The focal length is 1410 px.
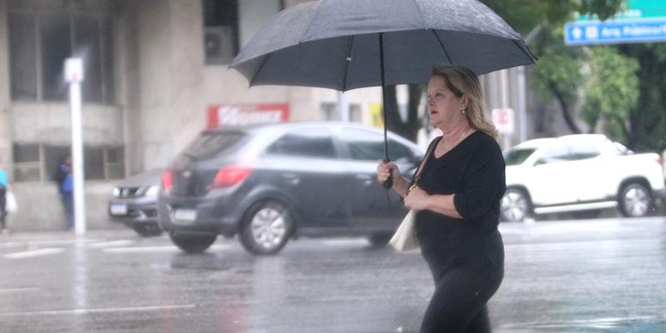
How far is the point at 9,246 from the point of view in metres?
21.9

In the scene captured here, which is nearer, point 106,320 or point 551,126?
point 106,320

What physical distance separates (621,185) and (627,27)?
31.1ft

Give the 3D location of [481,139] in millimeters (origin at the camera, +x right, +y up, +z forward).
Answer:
(571, 106, 5444)

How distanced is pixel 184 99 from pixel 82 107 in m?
2.27

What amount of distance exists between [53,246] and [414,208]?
16750 millimetres

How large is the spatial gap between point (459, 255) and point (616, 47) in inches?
1447

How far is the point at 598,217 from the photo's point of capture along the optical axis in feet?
107

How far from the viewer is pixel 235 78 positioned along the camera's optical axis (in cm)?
3138

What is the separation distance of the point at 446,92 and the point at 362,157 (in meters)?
11.9

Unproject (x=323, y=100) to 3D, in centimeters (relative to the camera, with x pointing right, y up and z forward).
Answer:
(-22, 151, 3234)

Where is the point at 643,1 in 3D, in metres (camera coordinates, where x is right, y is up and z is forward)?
(7.77, 4.14, 35.41)

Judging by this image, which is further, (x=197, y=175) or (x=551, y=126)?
(x=551, y=126)

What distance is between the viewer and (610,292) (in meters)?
11.8

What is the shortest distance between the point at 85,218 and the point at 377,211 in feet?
47.0

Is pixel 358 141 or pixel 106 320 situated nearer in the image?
pixel 106 320

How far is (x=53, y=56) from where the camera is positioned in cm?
3053

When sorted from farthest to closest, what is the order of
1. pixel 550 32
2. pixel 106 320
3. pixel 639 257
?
1. pixel 550 32
2. pixel 639 257
3. pixel 106 320

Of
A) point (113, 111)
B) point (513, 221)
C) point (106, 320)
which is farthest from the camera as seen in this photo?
point (113, 111)

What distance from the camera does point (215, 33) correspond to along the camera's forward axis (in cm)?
3100

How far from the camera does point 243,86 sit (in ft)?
102

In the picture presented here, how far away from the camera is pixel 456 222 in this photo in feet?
17.8

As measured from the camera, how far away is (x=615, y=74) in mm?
38632
